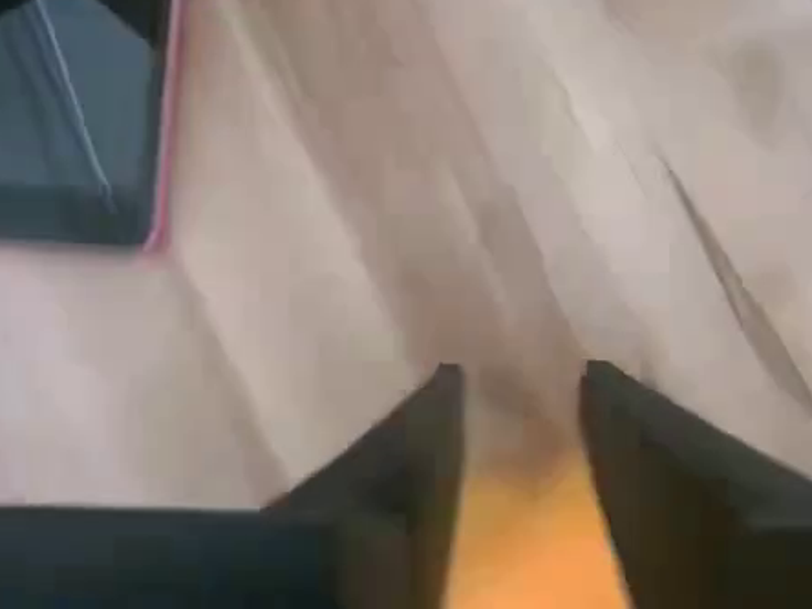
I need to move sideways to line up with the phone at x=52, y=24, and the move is 5.5 inches to the left.
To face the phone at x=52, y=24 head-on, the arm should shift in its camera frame up.
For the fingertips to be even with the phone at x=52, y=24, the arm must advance 4.1 inches.
